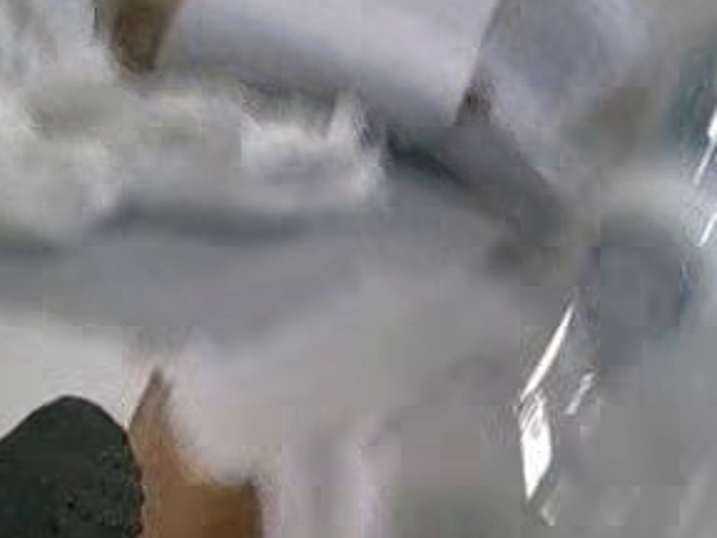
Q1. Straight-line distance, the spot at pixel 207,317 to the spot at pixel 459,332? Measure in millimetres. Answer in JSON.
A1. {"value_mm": 44}

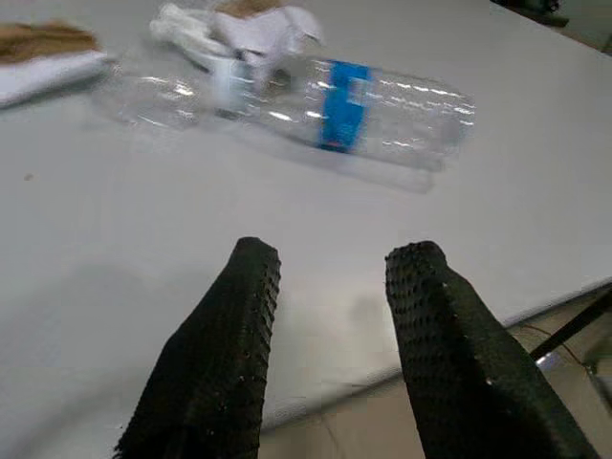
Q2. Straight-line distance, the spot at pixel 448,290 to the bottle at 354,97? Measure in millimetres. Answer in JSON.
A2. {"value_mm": 168}

